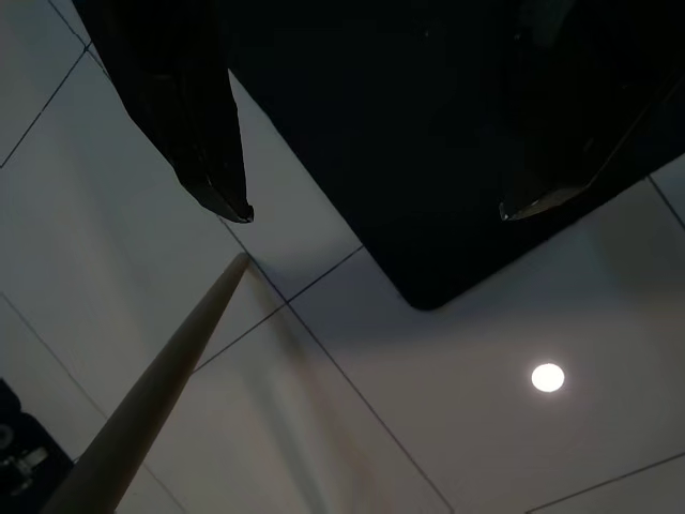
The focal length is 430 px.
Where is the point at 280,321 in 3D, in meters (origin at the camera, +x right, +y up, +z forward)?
(-0.116, -0.104, 0.802)

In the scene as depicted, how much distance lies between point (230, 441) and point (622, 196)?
0.86 meters

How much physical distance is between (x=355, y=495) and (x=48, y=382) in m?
0.77

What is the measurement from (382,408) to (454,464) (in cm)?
17.1

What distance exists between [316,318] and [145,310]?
369 millimetres

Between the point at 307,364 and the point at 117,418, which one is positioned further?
the point at 307,364

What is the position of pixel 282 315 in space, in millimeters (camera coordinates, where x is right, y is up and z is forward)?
(-113, -91, 797)

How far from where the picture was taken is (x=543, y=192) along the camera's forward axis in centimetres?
10.0

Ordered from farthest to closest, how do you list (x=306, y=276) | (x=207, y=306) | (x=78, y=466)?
(x=306, y=276)
(x=207, y=306)
(x=78, y=466)

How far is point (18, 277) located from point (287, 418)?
67.5 centimetres

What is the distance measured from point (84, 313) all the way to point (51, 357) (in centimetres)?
17.6

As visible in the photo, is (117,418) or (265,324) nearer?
(117,418)

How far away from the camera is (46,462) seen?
1033 mm

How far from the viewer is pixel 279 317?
2.622 feet

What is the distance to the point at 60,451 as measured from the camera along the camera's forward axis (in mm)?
1060

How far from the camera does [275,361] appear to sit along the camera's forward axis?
831 millimetres

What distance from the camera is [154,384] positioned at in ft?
1.38

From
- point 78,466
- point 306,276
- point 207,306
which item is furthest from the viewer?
point 306,276

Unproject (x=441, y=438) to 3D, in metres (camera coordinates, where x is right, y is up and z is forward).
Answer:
(0.183, -0.319, 0.792)

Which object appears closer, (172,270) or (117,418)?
(117,418)

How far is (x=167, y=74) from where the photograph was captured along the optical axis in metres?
0.07

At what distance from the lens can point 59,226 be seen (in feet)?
2.87

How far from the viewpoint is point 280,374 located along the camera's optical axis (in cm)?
83.6
